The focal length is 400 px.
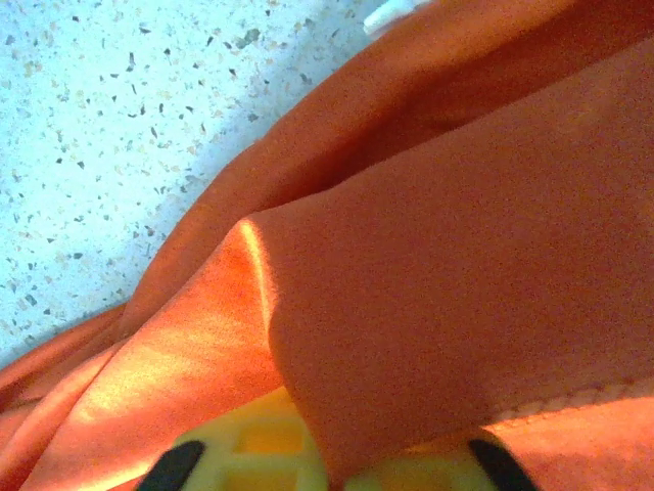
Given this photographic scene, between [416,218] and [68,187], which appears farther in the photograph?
[68,187]

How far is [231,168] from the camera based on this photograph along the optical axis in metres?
0.109

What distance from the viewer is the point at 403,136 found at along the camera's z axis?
0.106 m

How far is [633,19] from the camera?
0.088 m

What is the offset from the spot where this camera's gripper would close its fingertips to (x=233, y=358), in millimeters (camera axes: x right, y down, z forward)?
(-28, -4, 18)

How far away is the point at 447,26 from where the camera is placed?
0.299 ft

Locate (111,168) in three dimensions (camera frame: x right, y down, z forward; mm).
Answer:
(-70, -26, 128)

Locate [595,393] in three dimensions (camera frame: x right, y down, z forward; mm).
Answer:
(41, 22, 61)

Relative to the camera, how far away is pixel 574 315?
67mm

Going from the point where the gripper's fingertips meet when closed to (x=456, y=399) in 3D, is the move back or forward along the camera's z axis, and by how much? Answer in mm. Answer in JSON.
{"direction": "back", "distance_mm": 28}

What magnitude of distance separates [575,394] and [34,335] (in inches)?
6.69

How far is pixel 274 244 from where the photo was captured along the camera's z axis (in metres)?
0.089

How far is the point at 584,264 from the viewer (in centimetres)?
6.9

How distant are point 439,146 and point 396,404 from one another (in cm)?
5.2

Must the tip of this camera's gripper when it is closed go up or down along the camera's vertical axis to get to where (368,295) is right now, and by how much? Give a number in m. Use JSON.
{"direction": "up", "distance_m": 0.026}

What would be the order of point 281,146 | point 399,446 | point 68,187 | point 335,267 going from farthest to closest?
point 68,187
point 281,146
point 335,267
point 399,446

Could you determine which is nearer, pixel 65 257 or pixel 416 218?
pixel 416 218

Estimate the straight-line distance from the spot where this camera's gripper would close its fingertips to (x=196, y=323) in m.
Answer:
0.043

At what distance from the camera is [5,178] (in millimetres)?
137

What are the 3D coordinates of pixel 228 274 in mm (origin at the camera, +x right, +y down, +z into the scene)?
(-25, 6, 101)

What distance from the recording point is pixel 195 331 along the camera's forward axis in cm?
11.0

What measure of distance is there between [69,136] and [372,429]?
0.129 m

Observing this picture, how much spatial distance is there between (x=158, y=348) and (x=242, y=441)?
6.0 centimetres

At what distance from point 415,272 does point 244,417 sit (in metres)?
0.041

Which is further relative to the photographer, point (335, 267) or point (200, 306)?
point (200, 306)

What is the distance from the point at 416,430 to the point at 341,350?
0.062 ft

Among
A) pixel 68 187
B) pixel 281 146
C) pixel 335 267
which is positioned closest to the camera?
pixel 335 267
